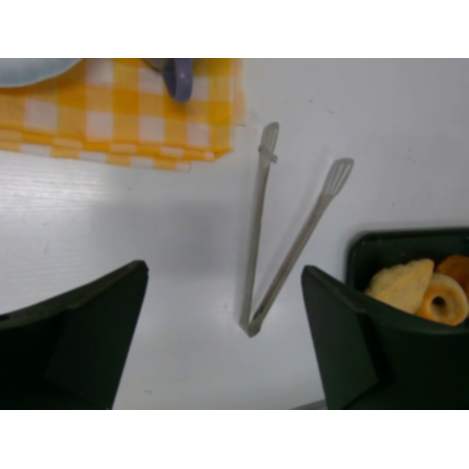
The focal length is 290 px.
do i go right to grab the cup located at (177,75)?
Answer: no
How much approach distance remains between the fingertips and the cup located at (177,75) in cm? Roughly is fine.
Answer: 17 cm
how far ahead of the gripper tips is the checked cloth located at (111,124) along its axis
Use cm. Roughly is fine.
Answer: 19 cm
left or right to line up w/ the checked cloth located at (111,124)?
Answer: left
